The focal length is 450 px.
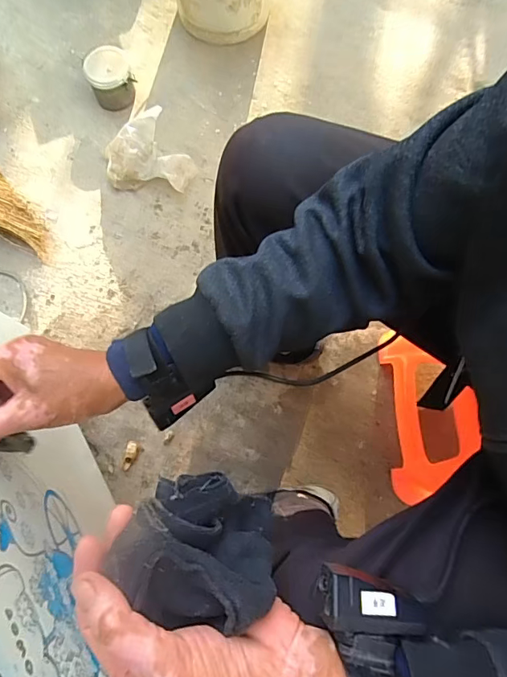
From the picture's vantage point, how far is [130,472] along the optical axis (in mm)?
863

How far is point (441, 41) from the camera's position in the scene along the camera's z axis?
3.764 ft

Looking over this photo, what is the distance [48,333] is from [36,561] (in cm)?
61.2

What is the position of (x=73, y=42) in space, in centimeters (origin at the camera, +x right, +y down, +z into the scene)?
(-45.8, -74.9, 106.7)

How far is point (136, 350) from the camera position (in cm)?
36.3

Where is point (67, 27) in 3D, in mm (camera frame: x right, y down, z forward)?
(-474, -789, 1068)

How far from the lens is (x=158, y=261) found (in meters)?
0.95

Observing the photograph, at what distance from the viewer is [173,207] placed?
98.0 centimetres

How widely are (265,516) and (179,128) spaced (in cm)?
95.1

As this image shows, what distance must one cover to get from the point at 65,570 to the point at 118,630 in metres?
0.23

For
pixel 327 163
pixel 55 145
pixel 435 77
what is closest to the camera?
pixel 327 163

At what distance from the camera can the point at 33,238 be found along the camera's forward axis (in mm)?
898

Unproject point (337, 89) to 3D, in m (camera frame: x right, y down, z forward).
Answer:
(0.199, -0.610, 1.094)

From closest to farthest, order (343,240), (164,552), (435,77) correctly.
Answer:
(164,552)
(343,240)
(435,77)

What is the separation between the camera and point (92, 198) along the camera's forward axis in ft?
3.17

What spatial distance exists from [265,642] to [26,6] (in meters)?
1.45

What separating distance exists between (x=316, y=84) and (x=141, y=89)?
0.43 meters

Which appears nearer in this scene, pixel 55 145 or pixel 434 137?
pixel 434 137

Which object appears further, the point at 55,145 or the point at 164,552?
the point at 55,145

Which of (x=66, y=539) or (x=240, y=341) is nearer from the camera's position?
(x=240, y=341)

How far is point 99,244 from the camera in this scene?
3.113 feet

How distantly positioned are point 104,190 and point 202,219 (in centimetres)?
23.1

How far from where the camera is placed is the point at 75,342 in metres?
0.91
